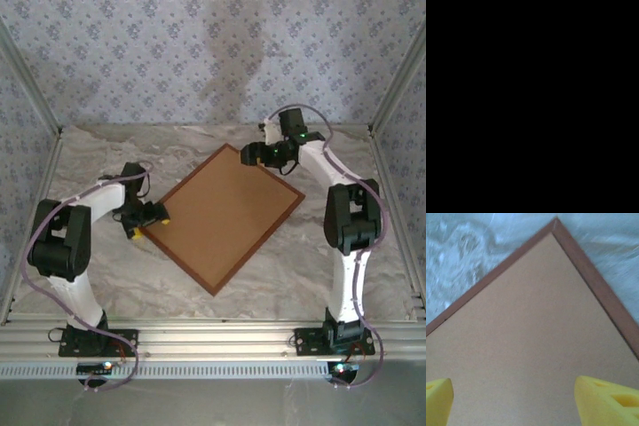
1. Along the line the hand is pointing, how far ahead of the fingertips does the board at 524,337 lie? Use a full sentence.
To be level with the board at 524,337, the gripper must still advance 4.8 in.
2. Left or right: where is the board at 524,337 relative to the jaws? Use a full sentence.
Relative to my fingers, the board at 524,337 is on my right.
